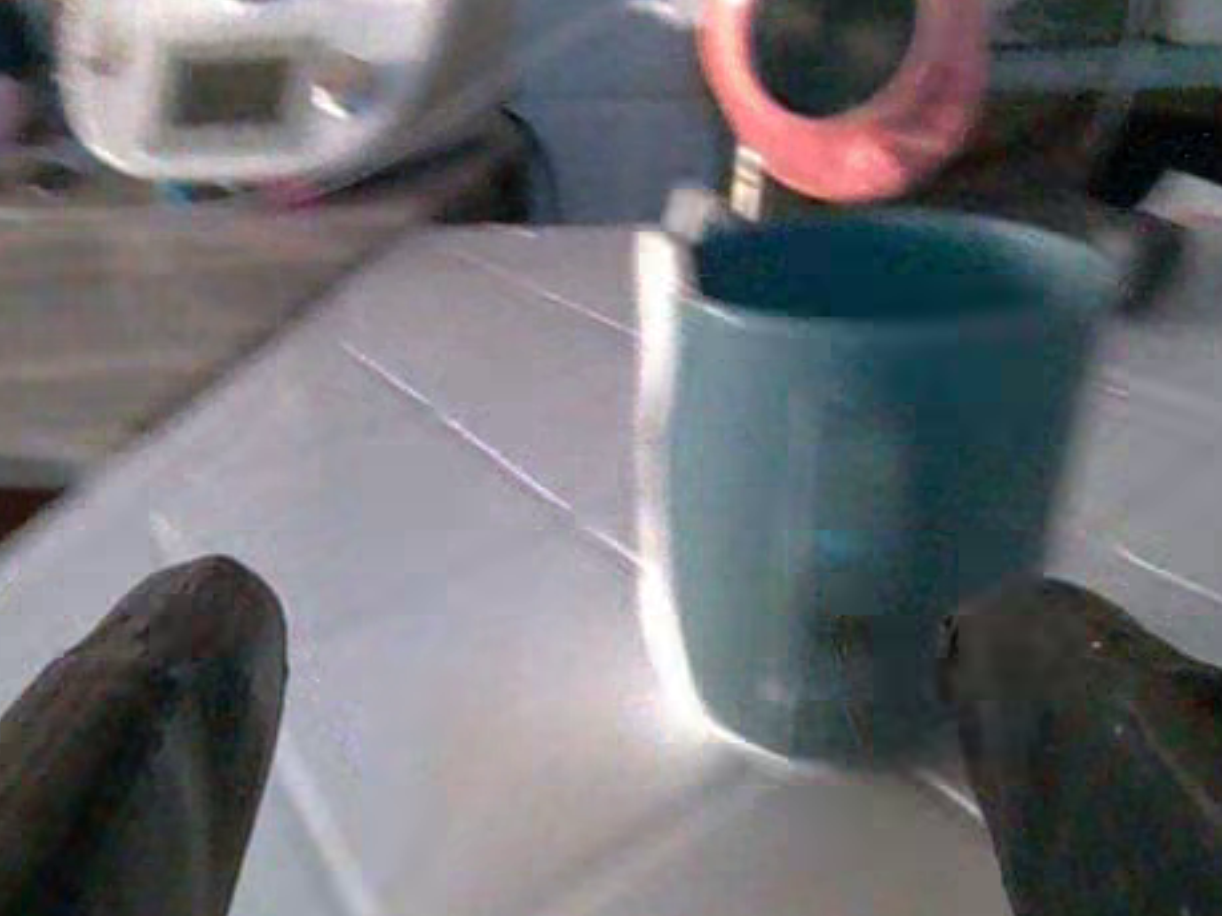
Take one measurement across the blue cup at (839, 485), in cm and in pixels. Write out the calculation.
Real size ≈ 6.8 cm
Endpoints: (640, 485), (1058, 485)
Size in pixels = 1058 − 640 = 418 px
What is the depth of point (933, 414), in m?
0.159
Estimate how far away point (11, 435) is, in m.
0.377
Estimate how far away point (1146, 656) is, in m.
0.077
